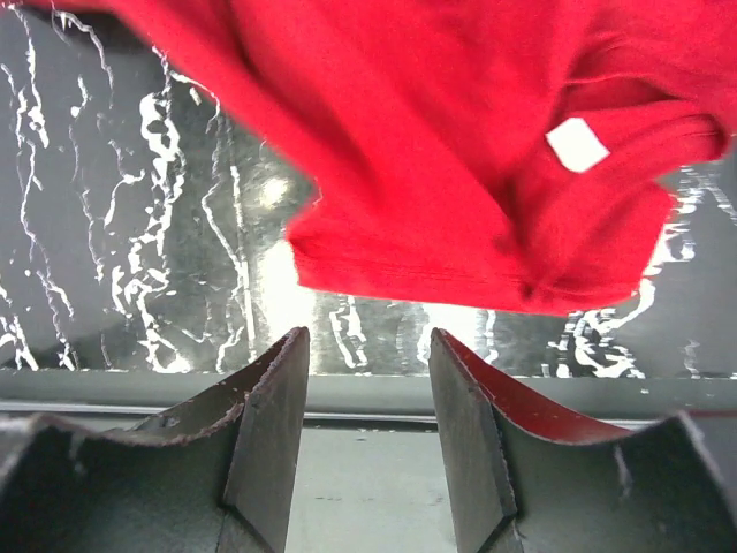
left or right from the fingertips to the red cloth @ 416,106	right
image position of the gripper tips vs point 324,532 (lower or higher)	higher
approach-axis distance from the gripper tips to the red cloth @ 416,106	15.9 cm
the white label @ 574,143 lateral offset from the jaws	right 10.9 cm
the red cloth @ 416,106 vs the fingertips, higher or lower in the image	higher
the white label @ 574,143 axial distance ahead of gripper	12.7 cm
